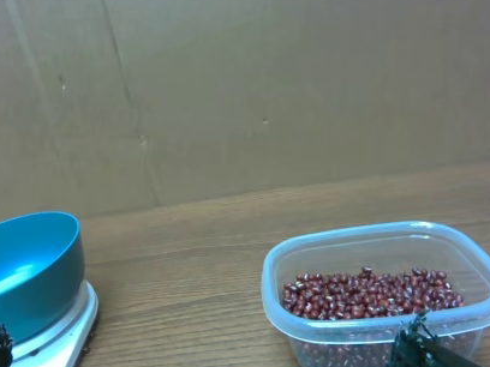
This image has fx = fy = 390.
<question>left or right to line up w/ the white scale at (46, 356)?</question>
<answer>Easy: left.</answer>
<question>What is the up/down distance the TCP must travel in the tool frame to align with the white scale at (46, 356)? No need to be exact.</question>
<answer>Approximately 197 mm down.</answer>
<question>What's the along-axis gap between the gripper tips and the blue bowl at (4, 277)? No need to be exact.</question>
<answer>294 mm from the fingertips.</answer>
